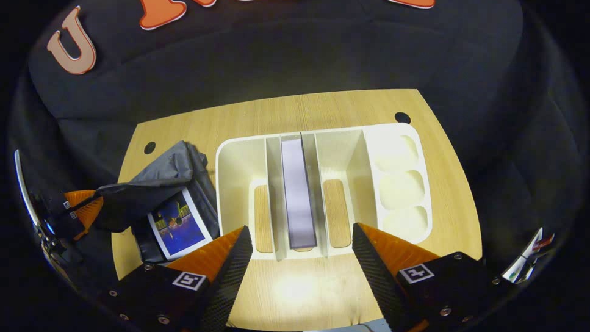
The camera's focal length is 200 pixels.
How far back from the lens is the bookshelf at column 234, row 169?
354mm.
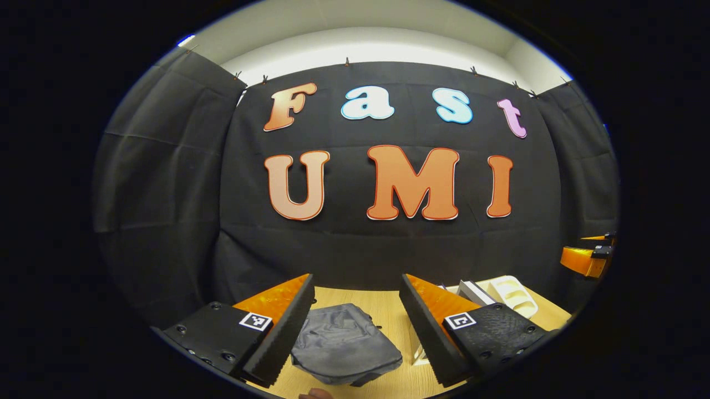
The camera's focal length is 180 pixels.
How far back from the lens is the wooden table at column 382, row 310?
574mm.
